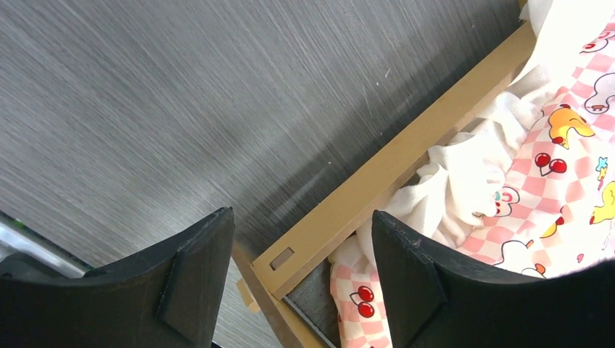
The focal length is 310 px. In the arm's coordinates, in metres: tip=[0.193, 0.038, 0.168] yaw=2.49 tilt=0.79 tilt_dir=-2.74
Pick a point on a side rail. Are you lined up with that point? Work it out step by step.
Side rail: pixel (363, 196)
Going straight down, the gripper lands at: (227, 164)
Offset right in the image: about 0.087 m
Offset up in the image: about -0.019 m
Image right, in the arm's axes = (cos(yaw), sin(yaw)) = (cos(2.49), sin(2.49)) = (-0.795, 0.606)
Image up, in the arm's axes = (-sin(yaw), cos(yaw)) = (-0.606, -0.795)
Move = offset right * image right + offset up * image up = 0.087 * (-0.795, 0.606) + (-0.019) * (-0.606, -0.795) = (-0.058, 0.068) m
Goal = tip + move = (0.193, 0.038) + (-0.058, 0.068) = (0.135, 0.106) m
Distance to move = sqrt((-0.058)^2 + 0.068^2) = 0.089 m
Lined up (within 0.02 m)? 0.089 >= 0.02, so no
